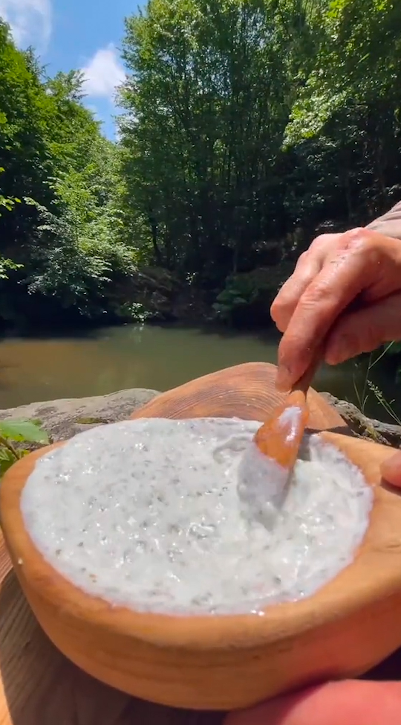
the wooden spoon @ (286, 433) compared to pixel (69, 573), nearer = Pixel (69, 573)
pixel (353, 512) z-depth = 14.8in
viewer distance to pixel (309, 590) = 12.8in
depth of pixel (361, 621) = 12.7in
